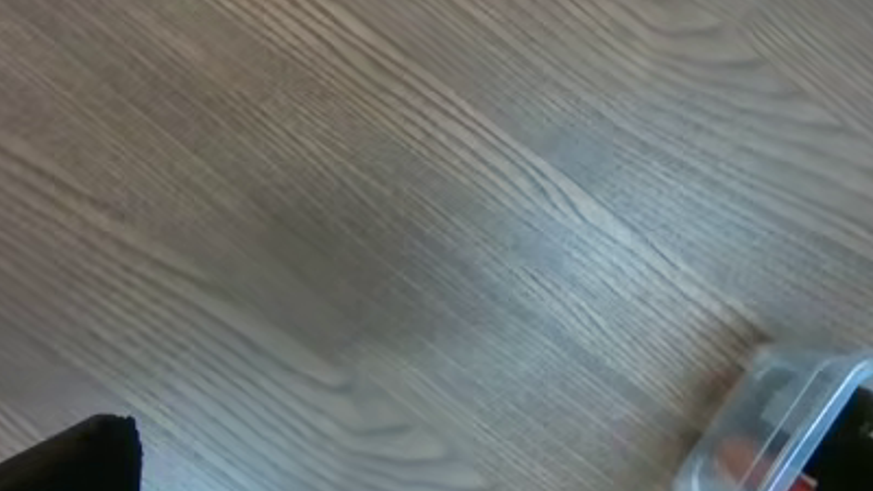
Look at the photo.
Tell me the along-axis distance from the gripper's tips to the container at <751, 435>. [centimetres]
The gripper's remaining advance to be level with the container at <751, 435> is 23.5 cm.

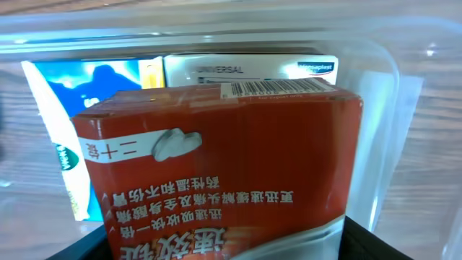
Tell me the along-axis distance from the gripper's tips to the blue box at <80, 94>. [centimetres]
The gripper's remaining advance to be level with the blue box at <80, 94> is 5.3 cm.

